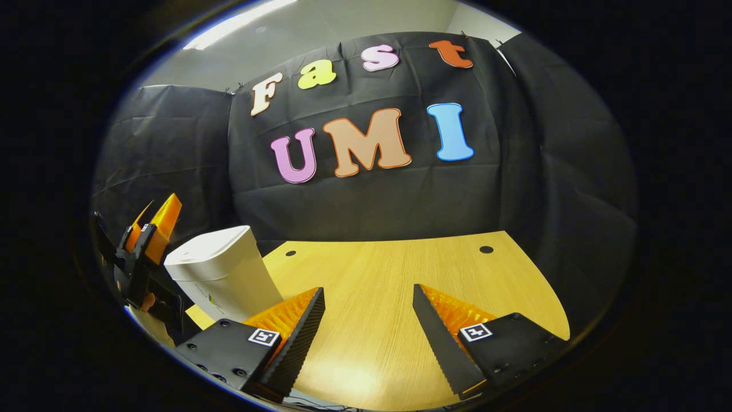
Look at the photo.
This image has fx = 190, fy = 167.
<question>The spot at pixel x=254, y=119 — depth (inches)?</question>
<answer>35.1 inches</answer>
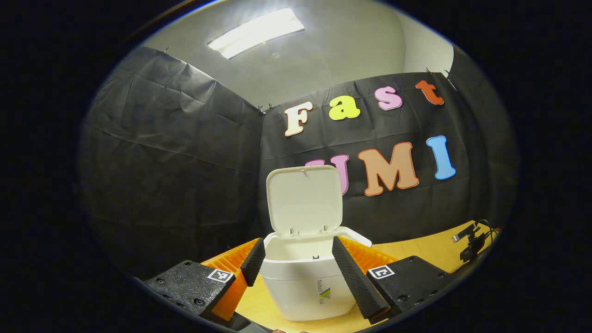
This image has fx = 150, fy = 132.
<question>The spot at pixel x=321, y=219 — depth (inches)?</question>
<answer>14.2 inches</answer>
